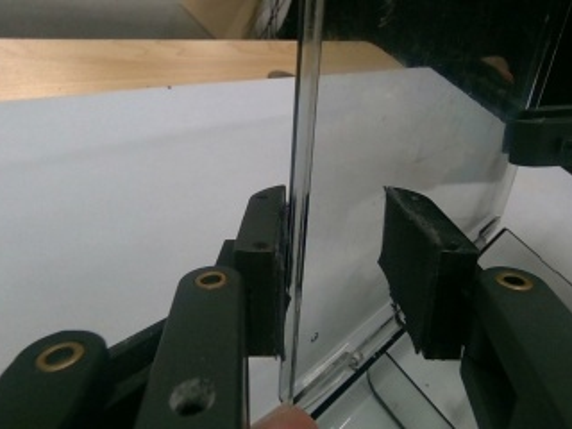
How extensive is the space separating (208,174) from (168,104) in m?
0.070

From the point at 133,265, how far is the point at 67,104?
0.399ft

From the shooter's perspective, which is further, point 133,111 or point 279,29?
point 279,29

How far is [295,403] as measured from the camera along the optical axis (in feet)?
0.351

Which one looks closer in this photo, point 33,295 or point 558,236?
point 33,295

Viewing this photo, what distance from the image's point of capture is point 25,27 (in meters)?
1.263

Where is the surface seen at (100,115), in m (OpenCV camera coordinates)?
(-0.112, -0.060, 0.238)

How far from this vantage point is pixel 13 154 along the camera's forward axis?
19.6 centimetres

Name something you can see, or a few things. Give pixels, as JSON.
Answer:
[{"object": "lid", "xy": [401, 126]}]

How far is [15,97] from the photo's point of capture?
0.829ft

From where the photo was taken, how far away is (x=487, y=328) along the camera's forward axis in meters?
0.066

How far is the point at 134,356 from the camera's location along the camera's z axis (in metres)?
0.066

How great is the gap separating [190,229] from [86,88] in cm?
15.8

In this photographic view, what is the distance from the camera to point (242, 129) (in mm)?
279

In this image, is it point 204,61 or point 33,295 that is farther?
point 204,61

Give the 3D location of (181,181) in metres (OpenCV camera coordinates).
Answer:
(-0.060, -0.019, 0.224)

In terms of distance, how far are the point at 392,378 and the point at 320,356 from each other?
0.076m

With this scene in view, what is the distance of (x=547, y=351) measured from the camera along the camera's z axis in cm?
5.4
